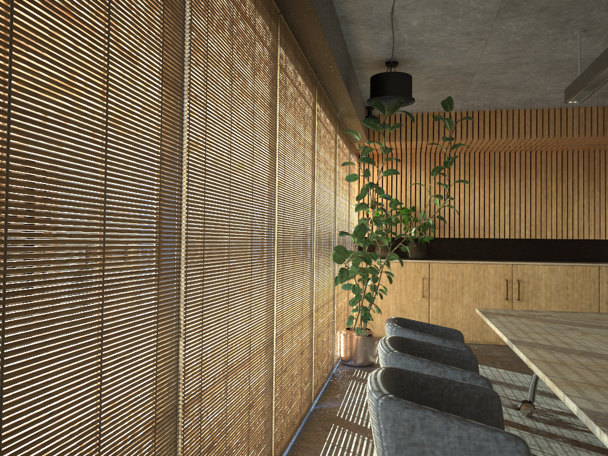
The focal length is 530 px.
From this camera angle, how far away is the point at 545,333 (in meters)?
3.64

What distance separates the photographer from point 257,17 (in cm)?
302

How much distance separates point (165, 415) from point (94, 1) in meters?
1.38

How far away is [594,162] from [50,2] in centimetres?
909

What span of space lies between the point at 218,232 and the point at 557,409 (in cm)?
410

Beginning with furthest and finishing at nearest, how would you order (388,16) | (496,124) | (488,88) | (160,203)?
(496,124) → (488,88) → (388,16) → (160,203)

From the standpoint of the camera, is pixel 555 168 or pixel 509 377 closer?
pixel 509 377

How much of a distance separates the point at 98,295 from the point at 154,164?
0.52 m

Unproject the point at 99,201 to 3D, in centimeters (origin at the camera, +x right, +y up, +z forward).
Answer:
(-58, 7, 149)

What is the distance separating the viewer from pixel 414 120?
5485 millimetres

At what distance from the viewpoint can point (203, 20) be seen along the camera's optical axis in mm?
2247

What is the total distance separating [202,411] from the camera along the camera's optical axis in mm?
2256

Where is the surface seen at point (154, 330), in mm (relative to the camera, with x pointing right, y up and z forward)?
(-521, -356, 1828)

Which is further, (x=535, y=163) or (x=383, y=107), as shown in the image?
(x=535, y=163)

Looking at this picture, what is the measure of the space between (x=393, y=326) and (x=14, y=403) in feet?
10.1

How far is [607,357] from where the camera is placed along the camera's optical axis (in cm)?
291

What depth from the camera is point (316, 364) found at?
16.6 feet

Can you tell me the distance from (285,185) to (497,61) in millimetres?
3239

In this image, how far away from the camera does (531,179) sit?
864 centimetres

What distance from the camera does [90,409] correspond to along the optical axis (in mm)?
1460

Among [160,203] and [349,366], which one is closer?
[160,203]

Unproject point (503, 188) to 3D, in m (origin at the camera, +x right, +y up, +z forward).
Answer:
(3.30, 0.65, 8.68)

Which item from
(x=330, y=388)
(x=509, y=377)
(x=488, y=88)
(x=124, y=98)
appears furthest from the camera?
(x=488, y=88)
